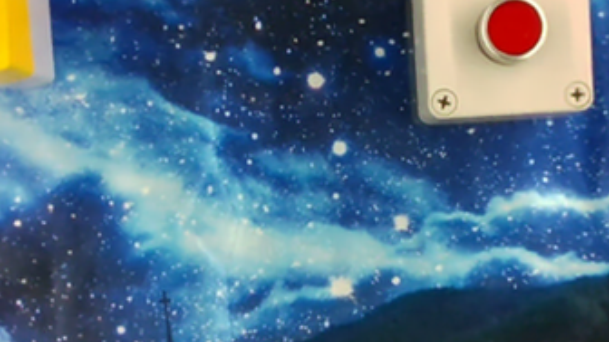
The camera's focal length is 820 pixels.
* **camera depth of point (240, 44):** 449 mm.
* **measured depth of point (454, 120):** 370 mm.
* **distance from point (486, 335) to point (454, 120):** 140 mm.
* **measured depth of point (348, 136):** 447 mm.
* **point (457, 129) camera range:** 445 mm.
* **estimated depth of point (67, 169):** 452 mm.
